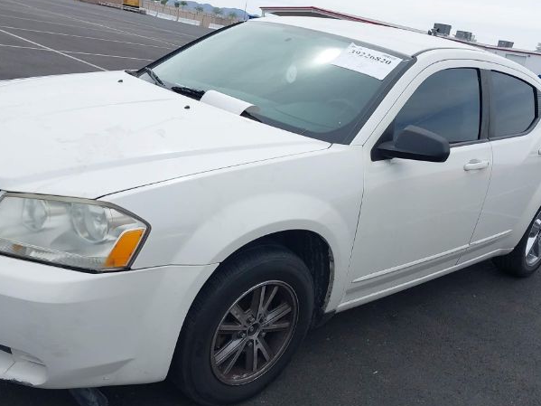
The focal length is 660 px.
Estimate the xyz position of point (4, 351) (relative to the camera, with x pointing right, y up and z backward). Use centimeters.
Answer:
(-98, -54, -238)

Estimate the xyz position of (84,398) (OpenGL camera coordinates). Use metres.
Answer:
(-0.76, -0.80, -2.64)

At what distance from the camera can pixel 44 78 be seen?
3.79 metres

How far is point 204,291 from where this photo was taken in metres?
2.58

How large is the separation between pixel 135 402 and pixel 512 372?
7.02ft

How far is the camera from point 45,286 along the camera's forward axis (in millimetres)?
2192

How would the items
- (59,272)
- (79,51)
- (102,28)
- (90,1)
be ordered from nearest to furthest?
(59,272)
(79,51)
(102,28)
(90,1)

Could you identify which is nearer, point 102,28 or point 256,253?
point 256,253

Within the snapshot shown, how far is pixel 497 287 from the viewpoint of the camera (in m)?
4.90

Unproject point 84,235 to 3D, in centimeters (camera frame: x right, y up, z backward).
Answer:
(-65, -11, -230)

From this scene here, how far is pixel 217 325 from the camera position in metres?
2.64

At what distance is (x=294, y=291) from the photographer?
9.67 feet

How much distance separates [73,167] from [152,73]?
1.68 m

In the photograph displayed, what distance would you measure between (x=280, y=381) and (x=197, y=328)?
0.82 metres

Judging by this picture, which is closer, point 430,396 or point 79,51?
point 430,396

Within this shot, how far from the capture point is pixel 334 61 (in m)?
3.61

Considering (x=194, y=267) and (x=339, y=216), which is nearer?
(x=194, y=267)

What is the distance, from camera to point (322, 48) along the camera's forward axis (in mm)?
3742

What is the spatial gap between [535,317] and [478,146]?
4.60ft

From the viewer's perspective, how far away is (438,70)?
3.66m

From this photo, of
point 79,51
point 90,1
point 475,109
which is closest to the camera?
point 475,109

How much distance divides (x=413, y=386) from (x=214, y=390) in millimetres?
1147

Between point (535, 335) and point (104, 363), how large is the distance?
297cm
